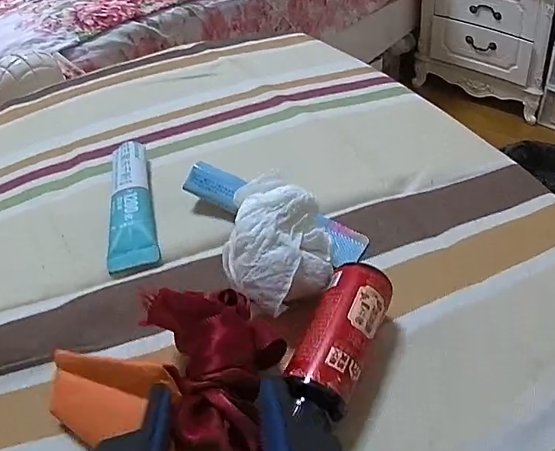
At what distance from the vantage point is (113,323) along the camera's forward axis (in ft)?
0.567

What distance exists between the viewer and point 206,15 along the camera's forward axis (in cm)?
71.9

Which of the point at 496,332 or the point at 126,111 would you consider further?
the point at 126,111

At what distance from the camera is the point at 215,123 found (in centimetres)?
29.2

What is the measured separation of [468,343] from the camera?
6.46 inches

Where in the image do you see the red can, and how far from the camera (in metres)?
(343, 330), 0.144 metres

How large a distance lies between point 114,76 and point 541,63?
66.84 inches

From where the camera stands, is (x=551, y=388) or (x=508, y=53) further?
(x=508, y=53)

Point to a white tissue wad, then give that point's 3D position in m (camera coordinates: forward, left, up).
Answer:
(275, 246), at (0.165, 0.001, -0.007)

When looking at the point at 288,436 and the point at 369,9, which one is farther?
the point at 369,9

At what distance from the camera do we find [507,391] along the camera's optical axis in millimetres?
147

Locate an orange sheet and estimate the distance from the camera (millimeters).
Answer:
[95, 399], 128 millimeters

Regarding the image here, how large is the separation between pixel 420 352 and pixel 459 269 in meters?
0.049

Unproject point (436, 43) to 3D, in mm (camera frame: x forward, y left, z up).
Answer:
(1692, -641, 730)

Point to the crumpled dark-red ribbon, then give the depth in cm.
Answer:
(221,372), 12.3 cm

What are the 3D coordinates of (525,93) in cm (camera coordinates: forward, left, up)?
(161.2, -98.3, 53.7)

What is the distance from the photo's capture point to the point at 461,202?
0.743ft

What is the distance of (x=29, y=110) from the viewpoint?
33.5 cm

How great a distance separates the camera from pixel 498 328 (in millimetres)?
168

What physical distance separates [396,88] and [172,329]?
0.258 meters

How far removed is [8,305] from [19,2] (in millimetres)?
852
